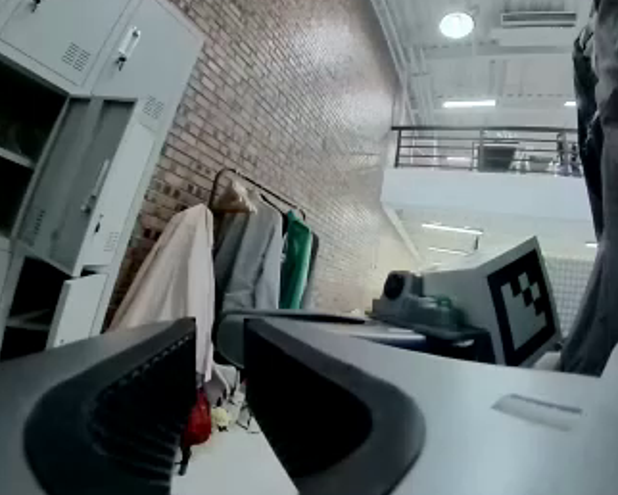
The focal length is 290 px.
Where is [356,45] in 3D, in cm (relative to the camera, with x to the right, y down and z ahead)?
(83.6, -285.2, 364.0)

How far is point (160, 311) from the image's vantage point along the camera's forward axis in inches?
45.19

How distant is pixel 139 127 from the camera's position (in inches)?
27.08

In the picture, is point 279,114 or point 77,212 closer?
point 77,212

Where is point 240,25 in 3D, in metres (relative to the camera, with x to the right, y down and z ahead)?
(-0.393, -1.507, 1.572)

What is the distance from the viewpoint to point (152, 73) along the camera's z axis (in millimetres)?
719

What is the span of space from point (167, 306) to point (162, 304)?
2.8 centimetres

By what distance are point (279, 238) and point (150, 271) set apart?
26.55 inches

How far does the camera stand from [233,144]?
1.77 metres

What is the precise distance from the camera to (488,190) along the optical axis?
17.136 ft

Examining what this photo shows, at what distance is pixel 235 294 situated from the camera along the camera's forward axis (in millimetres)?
1471

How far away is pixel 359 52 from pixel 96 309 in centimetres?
459.6

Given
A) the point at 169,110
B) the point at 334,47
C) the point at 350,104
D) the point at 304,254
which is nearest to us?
the point at 169,110

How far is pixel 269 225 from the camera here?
1.53 metres

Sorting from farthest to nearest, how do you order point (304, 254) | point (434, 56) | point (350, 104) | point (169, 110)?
1. point (434, 56)
2. point (350, 104)
3. point (304, 254)
4. point (169, 110)

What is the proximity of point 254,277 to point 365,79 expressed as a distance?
13.086 feet

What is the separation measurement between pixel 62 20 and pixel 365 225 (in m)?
4.92

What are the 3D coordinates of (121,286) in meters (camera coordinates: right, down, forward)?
(-0.889, 0.231, 1.236)

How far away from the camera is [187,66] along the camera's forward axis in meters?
0.83

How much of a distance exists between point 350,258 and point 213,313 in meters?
3.44

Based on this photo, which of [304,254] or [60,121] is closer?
[60,121]

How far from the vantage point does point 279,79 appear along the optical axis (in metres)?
2.10

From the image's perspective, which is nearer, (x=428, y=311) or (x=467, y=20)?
(x=428, y=311)
